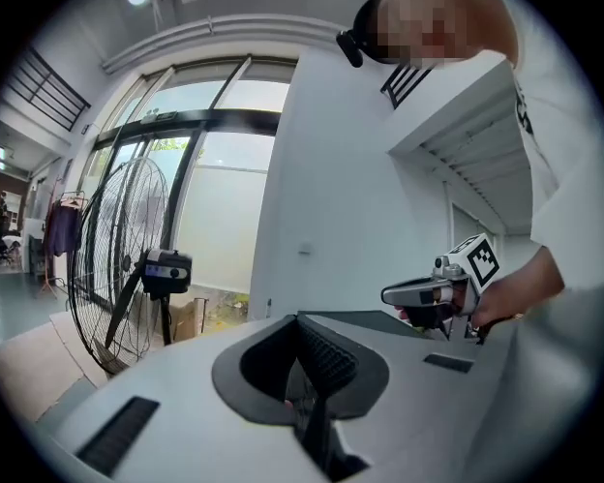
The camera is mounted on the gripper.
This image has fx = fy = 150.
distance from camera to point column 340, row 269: 115.6 cm
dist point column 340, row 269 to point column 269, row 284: 56.4 cm
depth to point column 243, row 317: 126.2 cm
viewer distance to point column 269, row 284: 103.7 cm
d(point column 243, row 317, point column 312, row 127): 192.7 cm
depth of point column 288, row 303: 105.9 cm
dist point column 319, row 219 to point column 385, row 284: 86.3 cm
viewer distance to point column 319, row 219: 114.4 cm
